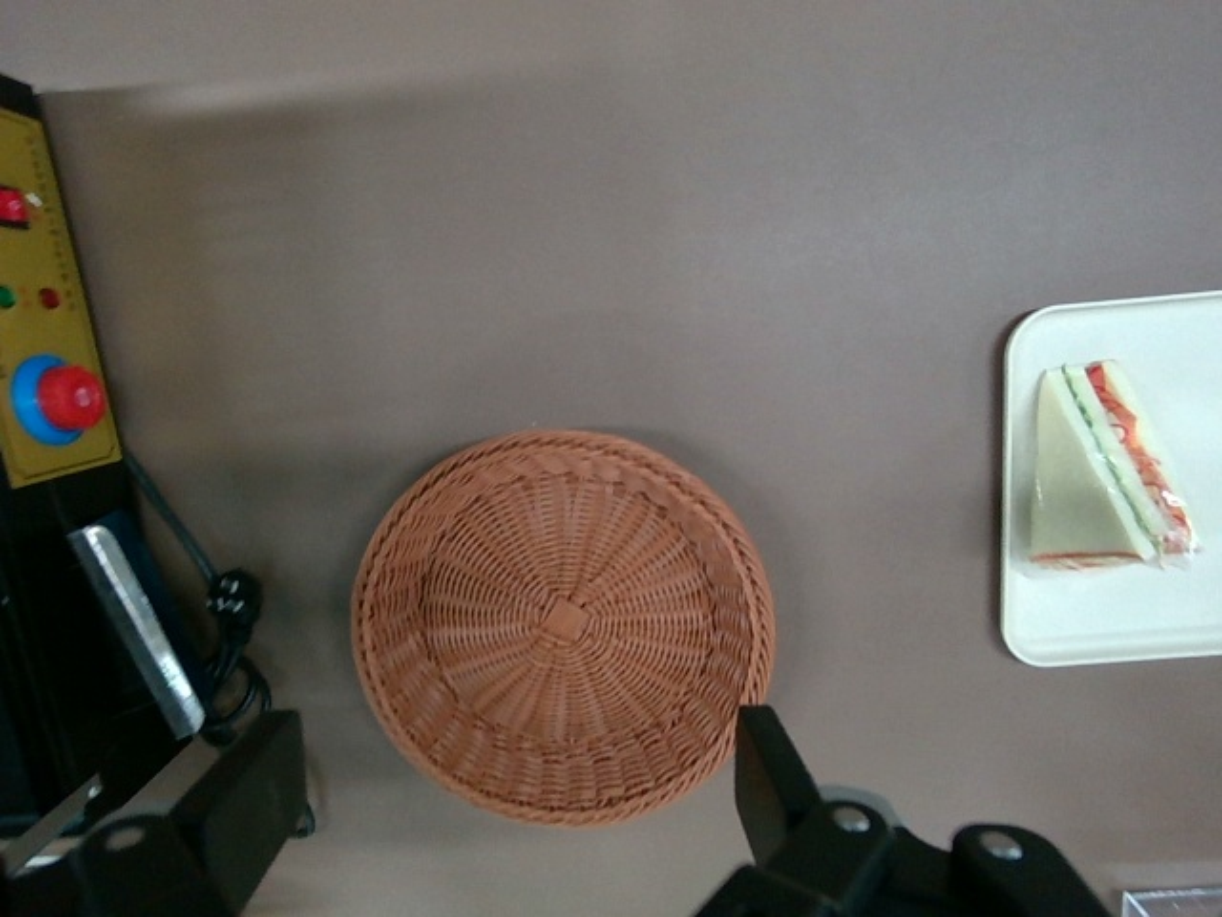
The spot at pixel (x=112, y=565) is 10.2 cm above the table.
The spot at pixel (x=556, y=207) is 0.0 cm above the table.
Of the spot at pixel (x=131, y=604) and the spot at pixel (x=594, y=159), the spot at pixel (x=131, y=604) is higher.
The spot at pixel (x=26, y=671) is 13.8 cm above the table.
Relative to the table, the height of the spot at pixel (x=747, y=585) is 6.0 cm.
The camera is 53.2 cm above the table.
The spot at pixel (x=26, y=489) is 10.5 cm above the table.
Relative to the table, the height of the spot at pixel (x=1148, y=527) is 9.7 cm.
